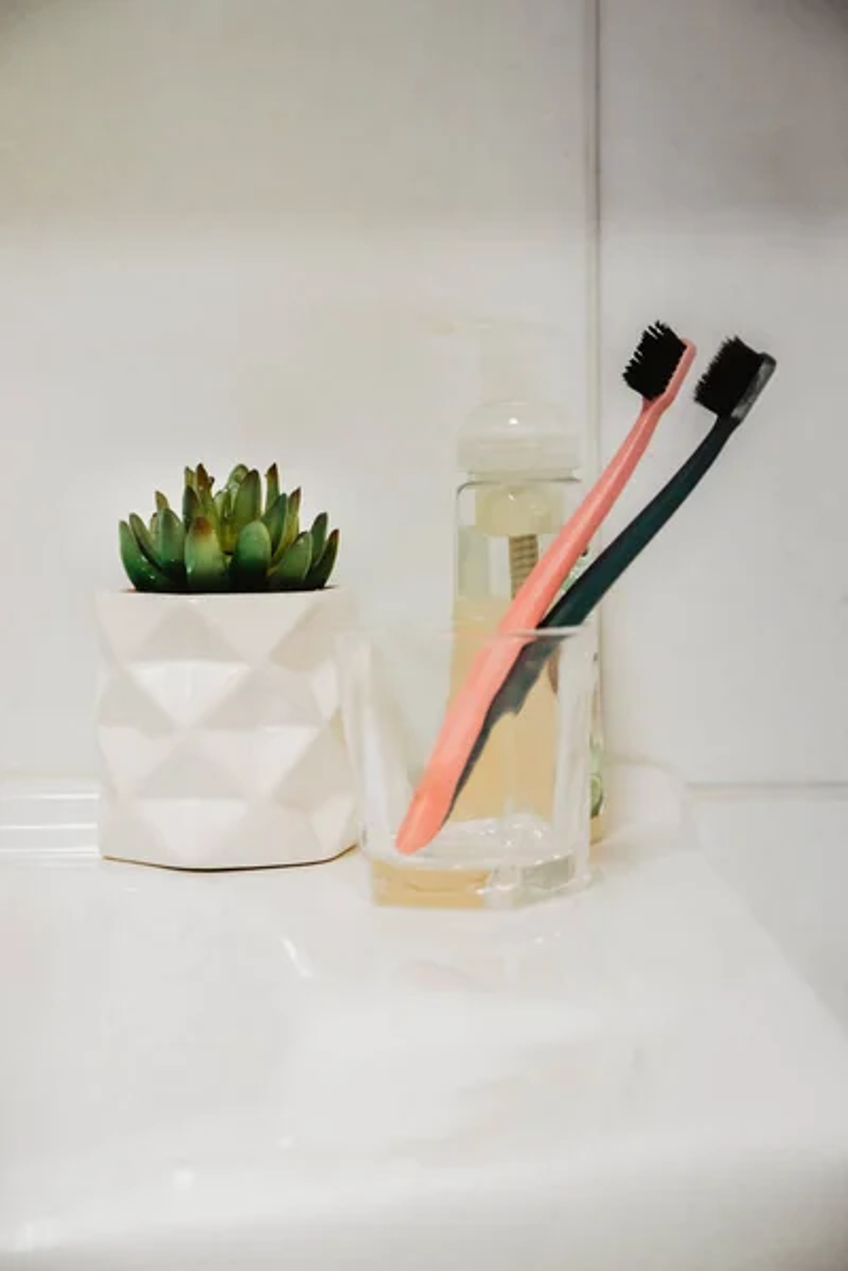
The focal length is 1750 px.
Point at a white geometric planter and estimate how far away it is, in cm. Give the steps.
Position in the image: (223, 729)
Edges: (210, 596), (236, 867)
Apparent span = √((236 − 210)² + (867 − 596)²) = 272 px
Actual span ≈ 8.8 cm
Depth = focal length × actual span / apparent span = 1750 × 8.8 / 272 = 56.6 cm
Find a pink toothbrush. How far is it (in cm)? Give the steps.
Position in the image: (541, 585)
Edges: (401, 852), (681, 339)
Apparent span = √((681 − 401)² + (852 − 339)²) = 584 px
Actual span ≈ 17.5 cm
Depth = focal length × actual span / apparent span = 1750 × 17.5 / 584 = 52.4 cm
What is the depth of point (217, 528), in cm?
57.0
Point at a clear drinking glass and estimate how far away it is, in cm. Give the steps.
Position in the image: (505, 780)
Edges: (412, 628), (526, 903)
Apparent span = √((526 − 412)² + (903 − 628)²) = 298 px
Actual span ≈ 9.2 cm
Depth = focal length × actual span / apparent span = 1750 × 9.2 / 298 = 54.0 cm
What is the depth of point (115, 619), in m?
0.564
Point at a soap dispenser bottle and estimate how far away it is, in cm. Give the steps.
Position in the image: (511, 543)
Edges: (503, 810), (511, 327)
Apparent span = √((511 − 503)² + (810 − 327)²) = 483 px
Actual span ≈ 16.2 cm
Depth = focal length × actual span / apparent span = 1750 × 16.2 / 483 = 58.7 cm
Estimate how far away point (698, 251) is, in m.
0.627
